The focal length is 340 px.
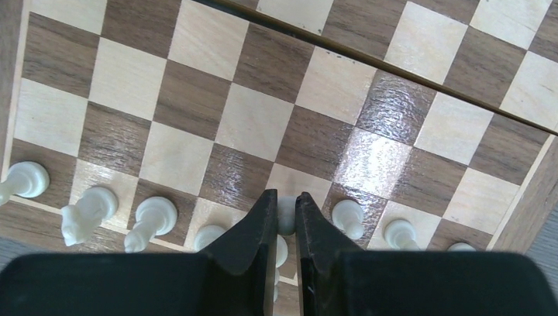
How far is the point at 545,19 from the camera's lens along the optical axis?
5.70 inches

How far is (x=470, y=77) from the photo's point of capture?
0.497 feet

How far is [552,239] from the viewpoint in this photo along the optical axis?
7.85 inches

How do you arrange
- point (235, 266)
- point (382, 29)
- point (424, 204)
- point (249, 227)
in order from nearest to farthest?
point (235, 266)
point (249, 227)
point (382, 29)
point (424, 204)

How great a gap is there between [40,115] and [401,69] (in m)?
0.170

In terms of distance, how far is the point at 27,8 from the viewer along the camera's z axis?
0.488 ft

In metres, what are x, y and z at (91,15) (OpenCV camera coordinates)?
(-0.082, -0.062, 0.149)

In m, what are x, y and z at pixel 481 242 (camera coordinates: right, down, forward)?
(0.108, 0.045, 0.173)

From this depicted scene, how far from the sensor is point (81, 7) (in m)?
0.148

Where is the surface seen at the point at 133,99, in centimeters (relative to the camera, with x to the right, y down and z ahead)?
(-6.7, -2.7, 15.8)

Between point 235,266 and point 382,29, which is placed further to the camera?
point 382,29

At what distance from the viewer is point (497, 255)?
3.3 centimetres

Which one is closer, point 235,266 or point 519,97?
point 235,266

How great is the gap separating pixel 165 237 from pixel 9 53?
11.0 centimetres

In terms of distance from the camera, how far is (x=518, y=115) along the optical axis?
0.509ft

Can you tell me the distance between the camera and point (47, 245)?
0.179m

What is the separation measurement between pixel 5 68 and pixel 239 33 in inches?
4.24

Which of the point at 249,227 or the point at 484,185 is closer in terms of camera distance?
the point at 249,227

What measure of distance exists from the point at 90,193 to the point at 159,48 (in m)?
0.079

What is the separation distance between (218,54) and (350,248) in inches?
4.21

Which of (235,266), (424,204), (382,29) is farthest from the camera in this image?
(424,204)

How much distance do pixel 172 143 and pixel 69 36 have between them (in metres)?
0.064

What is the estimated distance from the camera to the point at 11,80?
0.514 ft
